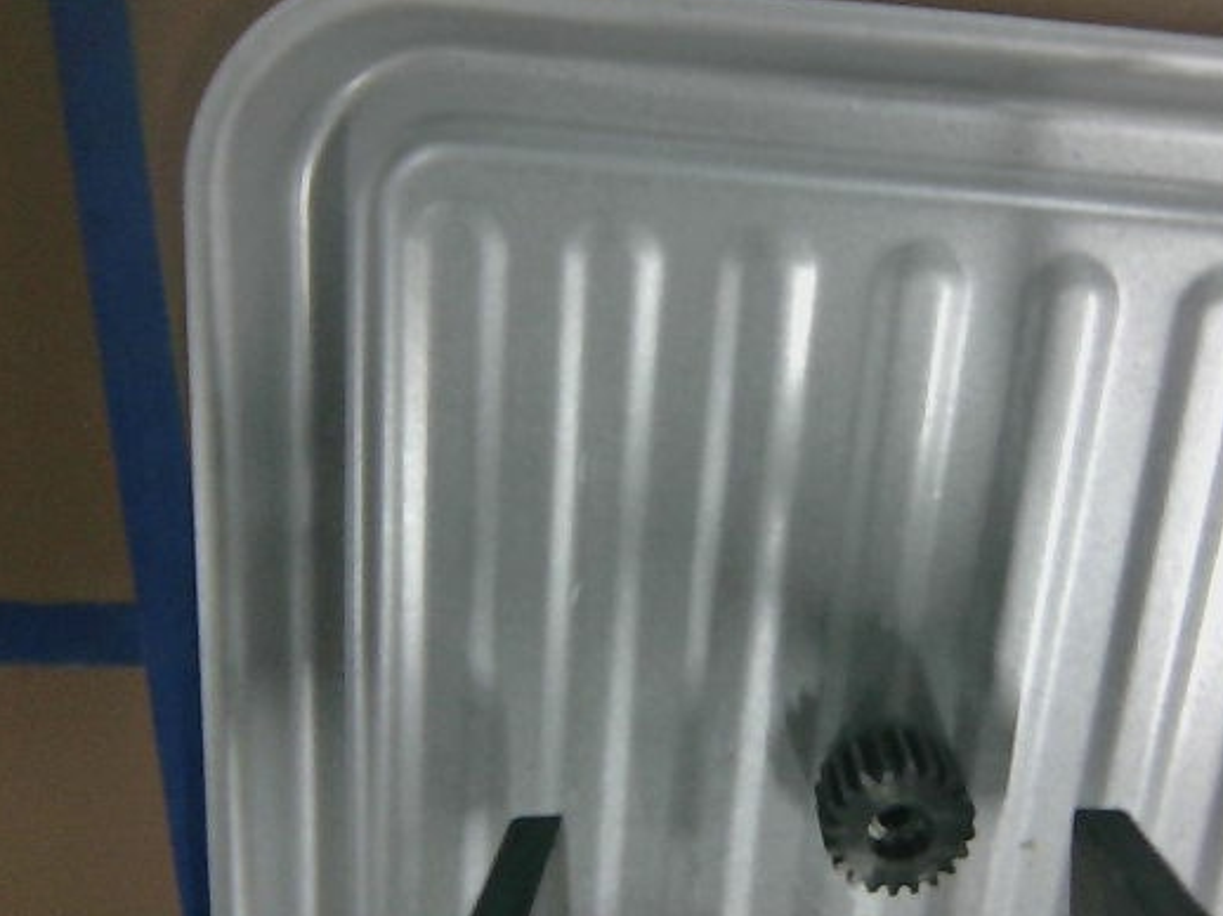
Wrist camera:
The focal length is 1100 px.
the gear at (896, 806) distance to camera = 15.5 cm.
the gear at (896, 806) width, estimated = 2.1 cm.
